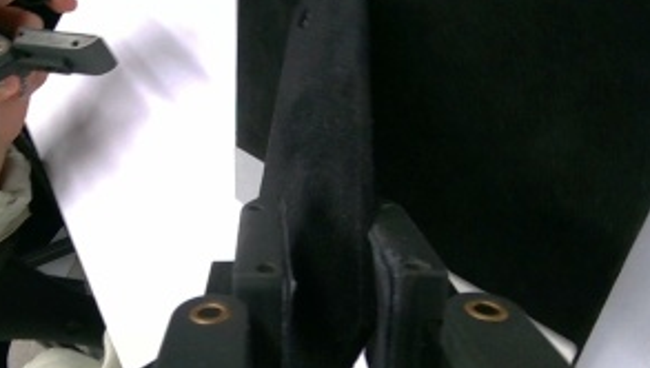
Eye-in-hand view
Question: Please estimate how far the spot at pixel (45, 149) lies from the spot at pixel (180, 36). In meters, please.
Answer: Around 0.180 m, point to point.

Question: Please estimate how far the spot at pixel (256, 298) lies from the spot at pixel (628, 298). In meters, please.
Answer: Around 0.117 m, point to point.

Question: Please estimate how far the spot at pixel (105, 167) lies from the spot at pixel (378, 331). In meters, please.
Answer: Around 0.298 m, point to point.

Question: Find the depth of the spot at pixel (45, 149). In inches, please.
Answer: It's 15.5 in away.

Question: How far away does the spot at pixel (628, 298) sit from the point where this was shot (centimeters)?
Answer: Approximately 14.0 cm.

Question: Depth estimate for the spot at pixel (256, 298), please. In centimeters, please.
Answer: Looks like 7.2 cm.

